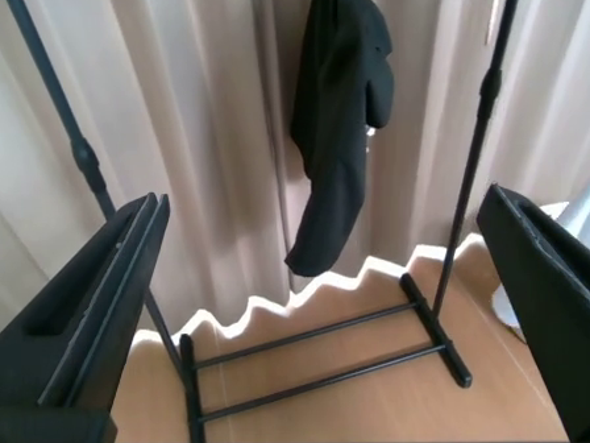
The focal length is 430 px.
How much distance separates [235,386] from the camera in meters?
1.268

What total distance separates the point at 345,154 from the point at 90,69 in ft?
1.901

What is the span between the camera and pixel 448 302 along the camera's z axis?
143.6 cm

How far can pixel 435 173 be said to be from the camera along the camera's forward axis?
131.9 centimetres

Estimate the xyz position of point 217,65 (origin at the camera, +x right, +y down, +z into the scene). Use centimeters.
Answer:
(-16.4, -33.2, 91.0)

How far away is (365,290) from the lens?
1.486 m

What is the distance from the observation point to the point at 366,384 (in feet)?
4.119

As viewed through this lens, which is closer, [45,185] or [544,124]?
[45,185]

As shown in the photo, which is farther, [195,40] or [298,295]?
[298,295]

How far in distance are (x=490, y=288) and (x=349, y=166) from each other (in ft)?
3.606

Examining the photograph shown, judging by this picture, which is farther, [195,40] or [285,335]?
[285,335]

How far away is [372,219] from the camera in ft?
4.498

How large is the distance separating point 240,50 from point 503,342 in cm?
113.7

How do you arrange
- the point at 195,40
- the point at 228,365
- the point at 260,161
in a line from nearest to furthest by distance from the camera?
the point at 195,40 → the point at 260,161 → the point at 228,365

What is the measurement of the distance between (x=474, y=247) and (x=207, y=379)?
41.55 inches

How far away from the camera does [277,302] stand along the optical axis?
1.441 meters

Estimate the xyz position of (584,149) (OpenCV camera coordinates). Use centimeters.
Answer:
(90.2, -22.5, 133.7)

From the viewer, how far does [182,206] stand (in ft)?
3.594

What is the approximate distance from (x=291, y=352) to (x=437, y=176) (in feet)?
2.331

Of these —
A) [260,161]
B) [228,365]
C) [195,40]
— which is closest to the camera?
[195,40]

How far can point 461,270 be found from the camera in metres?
1.529

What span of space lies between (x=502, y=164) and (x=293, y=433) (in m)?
1.007

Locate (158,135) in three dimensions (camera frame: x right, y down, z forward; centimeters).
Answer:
(-30.9, -19.6, 97.0)
